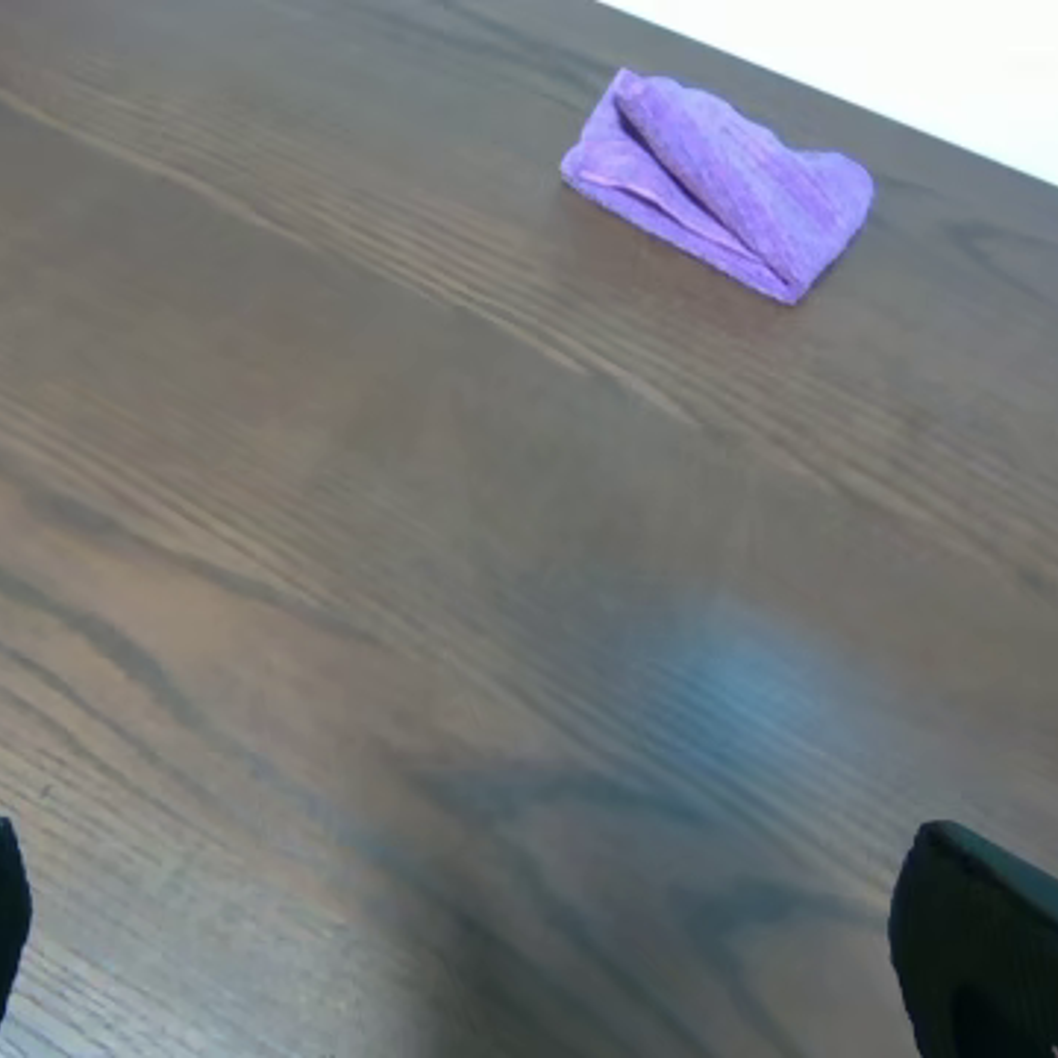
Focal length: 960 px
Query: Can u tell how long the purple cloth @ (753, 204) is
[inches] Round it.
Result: 6 in
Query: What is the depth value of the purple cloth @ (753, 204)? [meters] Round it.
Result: 0.52 m
